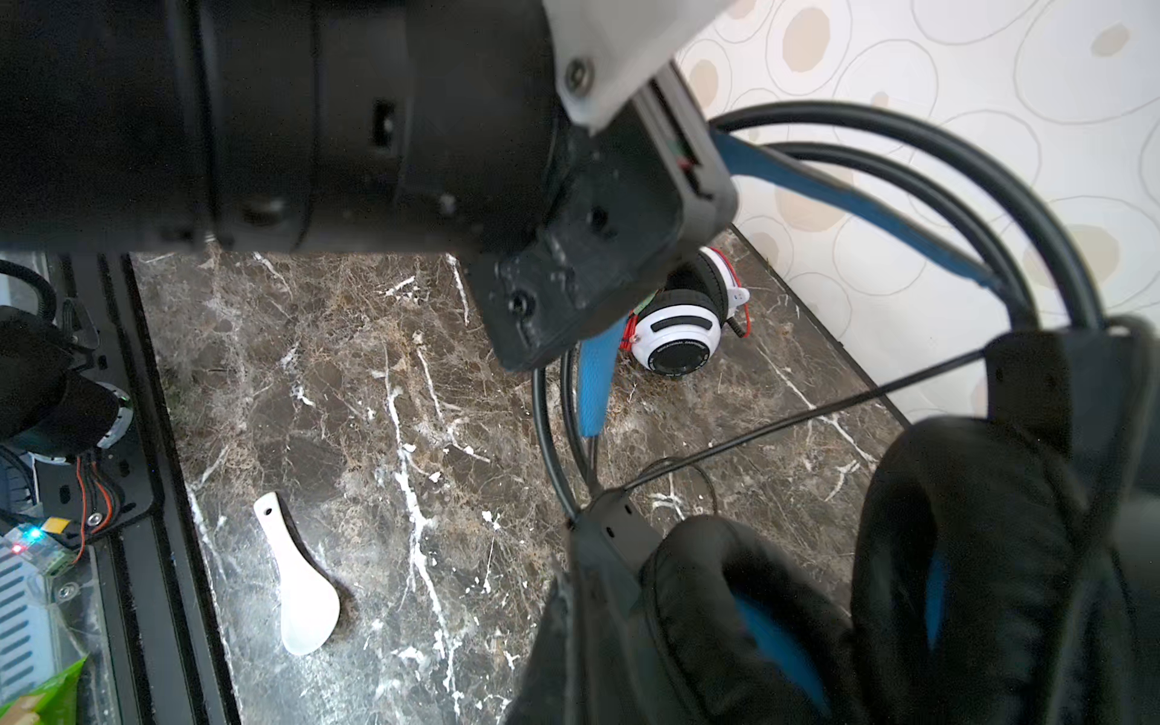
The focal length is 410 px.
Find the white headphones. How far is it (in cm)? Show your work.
Position in the image: (674, 338)
Endpoints: (633, 354), (739, 280)
Apparent size = √((739 - 633)² + (354 - 280)²) = 129 px
Physical size ≈ 13.9 cm
Distance from the camera = focal length × physical size / apparent size = 410 × 13.9 / 129 = 44.2 cm
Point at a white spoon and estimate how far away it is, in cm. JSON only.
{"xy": [308, 592], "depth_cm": 33.6}
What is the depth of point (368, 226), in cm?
6.6
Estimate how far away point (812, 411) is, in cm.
48.4
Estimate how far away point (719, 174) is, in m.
0.08
